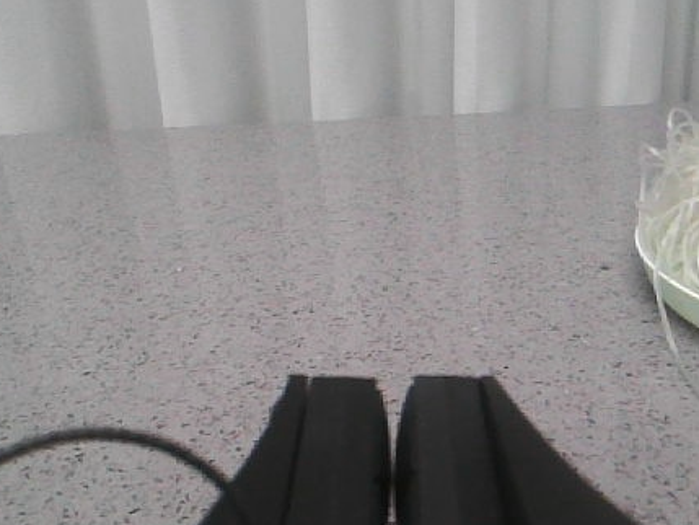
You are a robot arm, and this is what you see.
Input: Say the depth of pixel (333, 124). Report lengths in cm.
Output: Around 70.3 cm.
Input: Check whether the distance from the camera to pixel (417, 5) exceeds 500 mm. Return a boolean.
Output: True
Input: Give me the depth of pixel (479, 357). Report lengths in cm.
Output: 31.5 cm.
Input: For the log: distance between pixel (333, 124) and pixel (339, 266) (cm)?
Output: ~32.0 cm
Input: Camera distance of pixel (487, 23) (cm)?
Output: Depth: 67.5 cm.
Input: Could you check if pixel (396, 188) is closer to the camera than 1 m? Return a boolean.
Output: True
